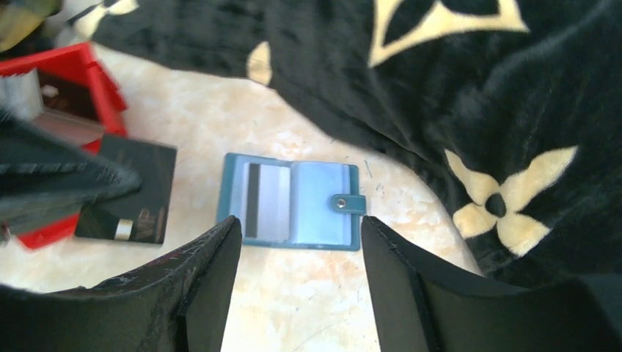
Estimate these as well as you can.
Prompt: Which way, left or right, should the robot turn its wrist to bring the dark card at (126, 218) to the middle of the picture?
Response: Left.

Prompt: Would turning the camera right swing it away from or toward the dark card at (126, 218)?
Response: Away from.

